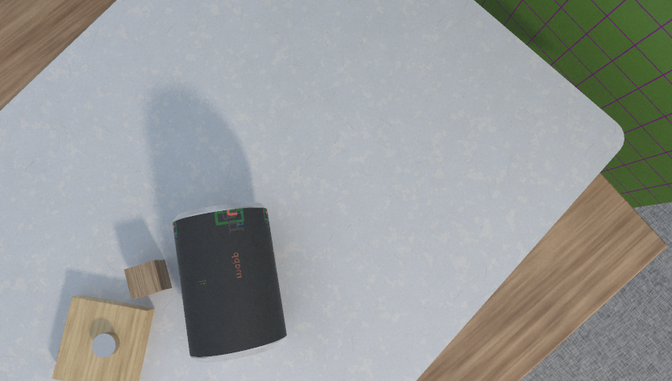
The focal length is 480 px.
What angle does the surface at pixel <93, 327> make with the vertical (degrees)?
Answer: 90°
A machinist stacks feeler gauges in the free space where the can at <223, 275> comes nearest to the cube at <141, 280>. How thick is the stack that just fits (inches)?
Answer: 0.9 in
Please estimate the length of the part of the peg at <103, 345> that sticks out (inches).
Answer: 0.3 in
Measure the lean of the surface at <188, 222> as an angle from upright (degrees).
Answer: 62°
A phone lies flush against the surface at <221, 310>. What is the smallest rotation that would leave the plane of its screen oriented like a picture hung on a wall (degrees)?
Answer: 88°
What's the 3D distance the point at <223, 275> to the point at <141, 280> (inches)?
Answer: 3.6 in
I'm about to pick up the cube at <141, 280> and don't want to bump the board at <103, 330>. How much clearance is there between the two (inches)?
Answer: 0.3 in
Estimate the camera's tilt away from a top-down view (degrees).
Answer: 7°
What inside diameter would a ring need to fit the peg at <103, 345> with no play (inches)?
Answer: 0.7 in
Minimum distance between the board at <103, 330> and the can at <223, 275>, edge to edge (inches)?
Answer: 1.6 in
